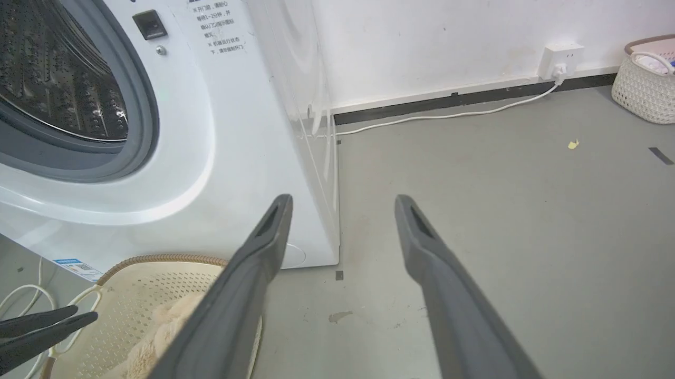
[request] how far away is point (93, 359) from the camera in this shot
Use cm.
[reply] 41
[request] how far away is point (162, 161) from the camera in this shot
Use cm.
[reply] 34
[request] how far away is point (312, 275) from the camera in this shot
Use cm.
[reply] 55
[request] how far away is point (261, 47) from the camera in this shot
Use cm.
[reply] 23
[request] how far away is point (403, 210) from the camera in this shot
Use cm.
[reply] 10
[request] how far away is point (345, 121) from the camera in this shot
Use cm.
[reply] 89
